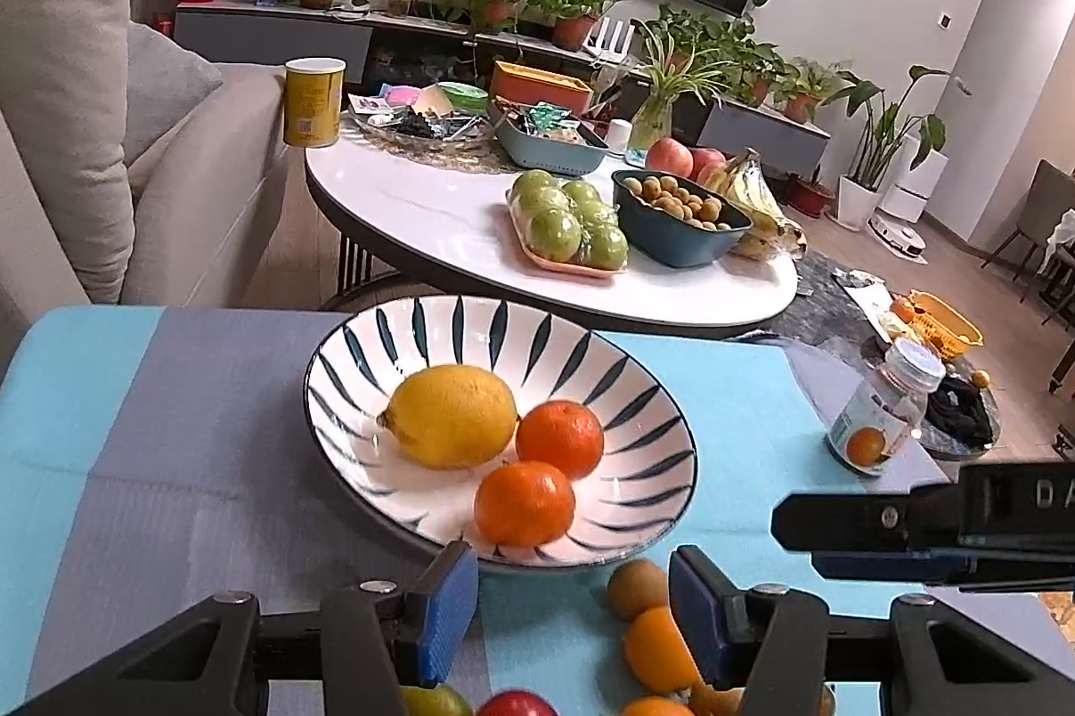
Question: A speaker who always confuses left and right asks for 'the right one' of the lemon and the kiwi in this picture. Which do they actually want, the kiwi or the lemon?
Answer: the lemon

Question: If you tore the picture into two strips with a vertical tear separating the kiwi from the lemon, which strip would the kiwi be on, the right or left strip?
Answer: right

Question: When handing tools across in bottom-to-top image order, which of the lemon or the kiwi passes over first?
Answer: the kiwi

